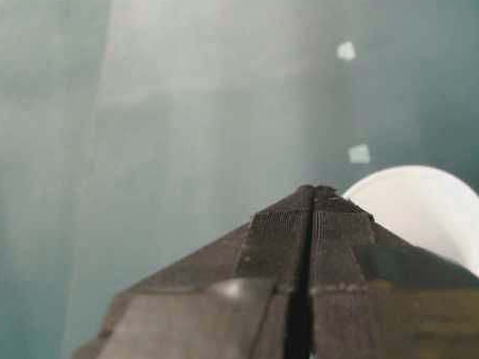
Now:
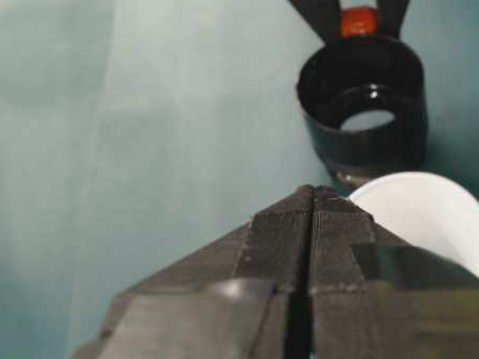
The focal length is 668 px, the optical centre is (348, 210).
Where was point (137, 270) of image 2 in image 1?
[136, 266]
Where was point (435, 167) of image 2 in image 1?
[435, 161]
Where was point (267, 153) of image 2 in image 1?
[266, 146]
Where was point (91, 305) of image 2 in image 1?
[90, 301]
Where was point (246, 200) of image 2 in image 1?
[245, 195]
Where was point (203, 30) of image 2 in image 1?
[201, 22]
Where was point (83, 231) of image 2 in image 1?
[81, 226]
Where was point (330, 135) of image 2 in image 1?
moved
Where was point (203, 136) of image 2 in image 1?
[202, 129]
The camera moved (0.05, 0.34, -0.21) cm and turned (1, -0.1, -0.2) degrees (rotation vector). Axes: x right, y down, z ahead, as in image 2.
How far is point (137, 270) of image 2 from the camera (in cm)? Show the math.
In image 1: (136, 266)
Lens distortion: small
With the camera's turn undone = (136, 266) rotated by (-1, 0.1, 0.2) degrees = (137, 277)
Parallax in y = 277 - 270 = 7 px, too small to triangulate
Depth ≈ 40.5 cm
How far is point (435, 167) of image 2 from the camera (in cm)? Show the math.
In image 1: (435, 161)
Lens distortion: small
With the camera's turn undone = (435, 161) rotated by (-1, 0.1, 0.2) degrees = (436, 173)
Parallax in y = 173 - 167 = 6 px, too small to triangulate
Depth ≈ 41.7 cm
